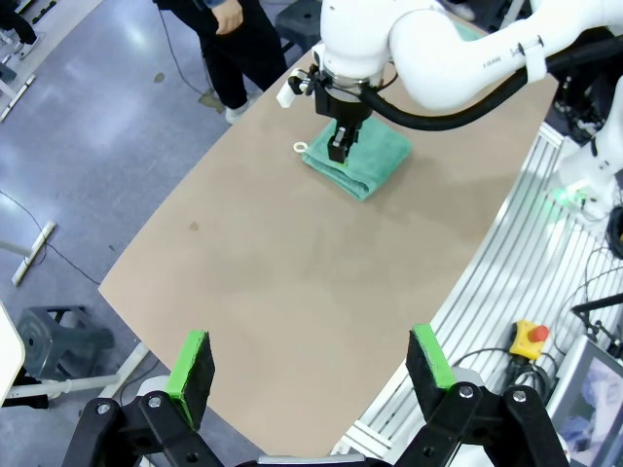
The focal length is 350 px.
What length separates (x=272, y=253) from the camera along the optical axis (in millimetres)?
696

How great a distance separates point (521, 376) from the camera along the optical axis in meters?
0.69

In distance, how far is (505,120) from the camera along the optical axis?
746 mm

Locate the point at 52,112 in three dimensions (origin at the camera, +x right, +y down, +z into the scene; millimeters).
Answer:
(-1916, -946, 1992)

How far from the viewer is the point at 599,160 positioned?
658 mm

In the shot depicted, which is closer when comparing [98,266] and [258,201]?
[258,201]

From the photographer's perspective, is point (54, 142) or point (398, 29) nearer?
point (398, 29)

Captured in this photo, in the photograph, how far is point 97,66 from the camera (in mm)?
2065

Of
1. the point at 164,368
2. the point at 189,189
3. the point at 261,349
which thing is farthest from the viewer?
the point at 164,368

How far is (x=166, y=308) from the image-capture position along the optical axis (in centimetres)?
67.8

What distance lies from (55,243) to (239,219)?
5.526ft

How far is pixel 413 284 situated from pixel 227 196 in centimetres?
42.3

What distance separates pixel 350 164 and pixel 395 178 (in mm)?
99

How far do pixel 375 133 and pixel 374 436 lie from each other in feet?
2.24

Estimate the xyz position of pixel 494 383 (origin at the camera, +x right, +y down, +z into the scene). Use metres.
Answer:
(0.438, 0.342, 0.715)

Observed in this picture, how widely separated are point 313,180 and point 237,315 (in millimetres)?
316

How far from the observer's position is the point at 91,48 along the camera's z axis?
7.023 feet

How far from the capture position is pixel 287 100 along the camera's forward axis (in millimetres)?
541

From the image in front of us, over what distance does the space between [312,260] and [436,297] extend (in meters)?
0.25

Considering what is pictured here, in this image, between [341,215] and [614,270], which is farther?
[614,270]

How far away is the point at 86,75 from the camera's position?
205.4 centimetres

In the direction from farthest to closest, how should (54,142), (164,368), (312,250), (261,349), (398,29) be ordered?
(54,142), (164,368), (312,250), (261,349), (398,29)

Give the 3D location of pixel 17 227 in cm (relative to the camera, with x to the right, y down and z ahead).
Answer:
(-194.7, -8.6, 175.9)
